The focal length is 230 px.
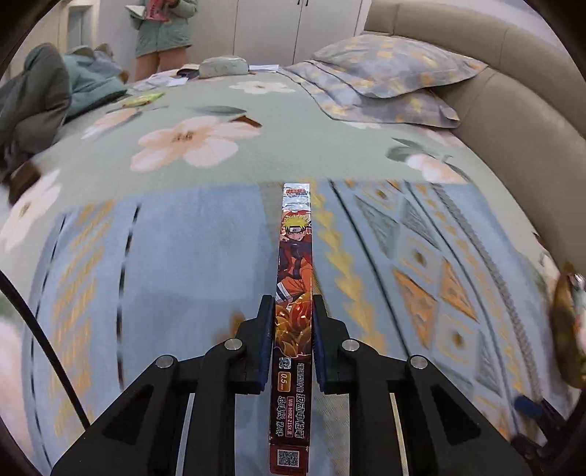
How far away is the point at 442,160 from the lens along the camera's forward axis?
0.399m

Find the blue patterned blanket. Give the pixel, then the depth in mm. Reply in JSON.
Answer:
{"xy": [165, 264], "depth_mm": 171}

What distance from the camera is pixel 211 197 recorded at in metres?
0.225

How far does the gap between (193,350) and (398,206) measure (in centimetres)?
26.9

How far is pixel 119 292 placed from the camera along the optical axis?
147 millimetres

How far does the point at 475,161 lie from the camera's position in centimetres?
44.1

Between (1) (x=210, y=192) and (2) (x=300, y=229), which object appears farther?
(1) (x=210, y=192)

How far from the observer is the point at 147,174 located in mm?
242

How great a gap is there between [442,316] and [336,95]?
572 millimetres

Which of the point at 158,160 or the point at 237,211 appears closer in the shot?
the point at 237,211

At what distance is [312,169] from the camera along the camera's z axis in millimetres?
280

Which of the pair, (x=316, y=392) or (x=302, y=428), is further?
(x=316, y=392)

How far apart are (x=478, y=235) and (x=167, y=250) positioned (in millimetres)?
402

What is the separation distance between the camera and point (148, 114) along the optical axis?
381mm

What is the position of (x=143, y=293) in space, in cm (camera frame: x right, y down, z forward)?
(-11.9, 4.0, 15.1)

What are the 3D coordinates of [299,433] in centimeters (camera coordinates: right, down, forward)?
(0.4, 8.1, 7.1)

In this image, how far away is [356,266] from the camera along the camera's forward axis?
0.643 ft

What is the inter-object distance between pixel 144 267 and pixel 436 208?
1.186 ft
